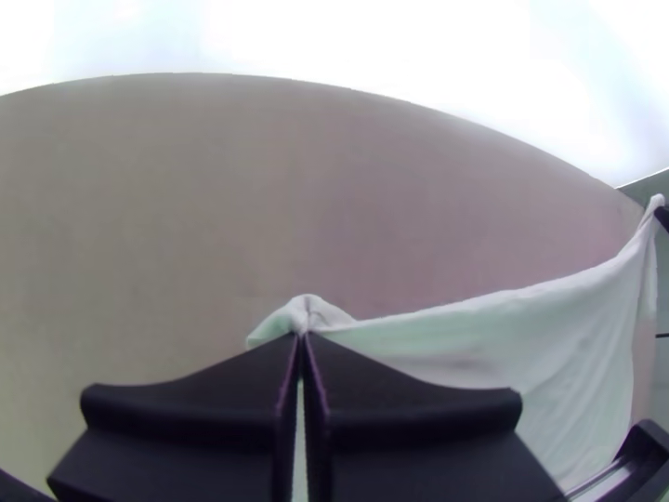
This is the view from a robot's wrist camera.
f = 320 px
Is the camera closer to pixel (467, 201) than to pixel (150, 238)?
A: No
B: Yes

A: No

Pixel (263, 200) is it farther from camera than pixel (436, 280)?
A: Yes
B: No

B: No

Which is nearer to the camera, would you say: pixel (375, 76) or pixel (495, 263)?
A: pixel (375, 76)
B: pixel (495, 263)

B: pixel (495, 263)

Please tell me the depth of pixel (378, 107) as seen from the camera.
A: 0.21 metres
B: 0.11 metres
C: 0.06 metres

A: 0.21 metres

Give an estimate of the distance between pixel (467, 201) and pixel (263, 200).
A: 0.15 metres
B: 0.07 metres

A: 0.15 metres

